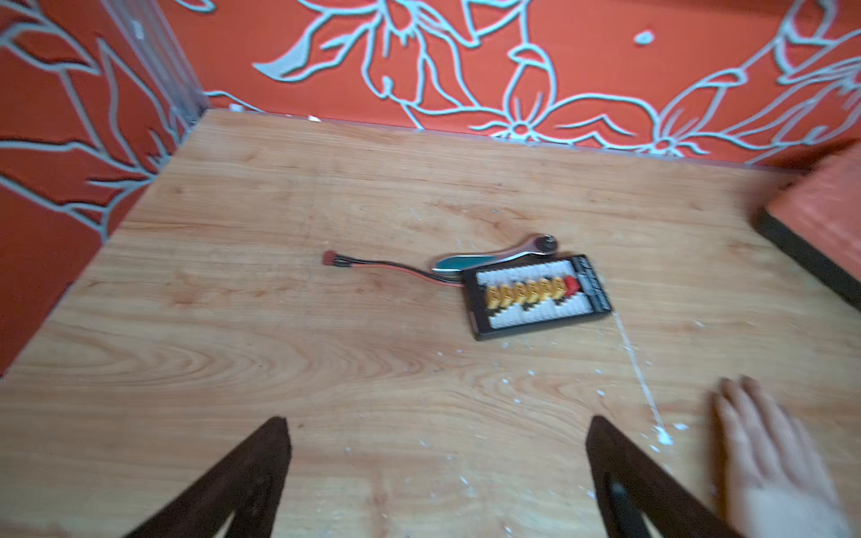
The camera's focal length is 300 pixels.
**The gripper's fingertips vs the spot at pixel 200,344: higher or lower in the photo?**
lower

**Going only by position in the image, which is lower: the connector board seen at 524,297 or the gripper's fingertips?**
the gripper's fingertips

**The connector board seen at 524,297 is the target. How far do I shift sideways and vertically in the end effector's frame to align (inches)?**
3.4 right, 3.0 down

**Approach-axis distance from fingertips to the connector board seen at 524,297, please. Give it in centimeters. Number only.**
18.5

